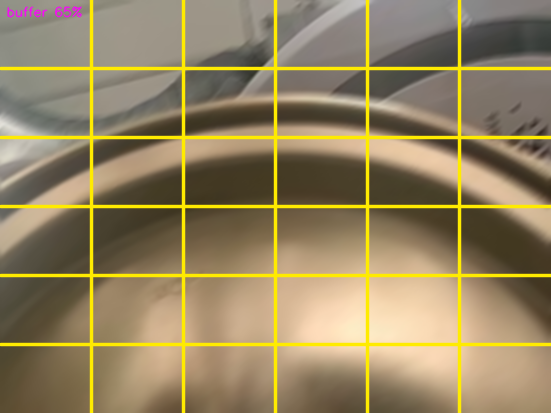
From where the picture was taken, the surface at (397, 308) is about 15.3cm away.
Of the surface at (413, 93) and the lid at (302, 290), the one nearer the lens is the lid at (302, 290).
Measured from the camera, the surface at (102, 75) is 226.7cm away.
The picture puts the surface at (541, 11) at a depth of 112.6cm.
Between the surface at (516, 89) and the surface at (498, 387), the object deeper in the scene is the surface at (516, 89).
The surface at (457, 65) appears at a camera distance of 115.2cm.
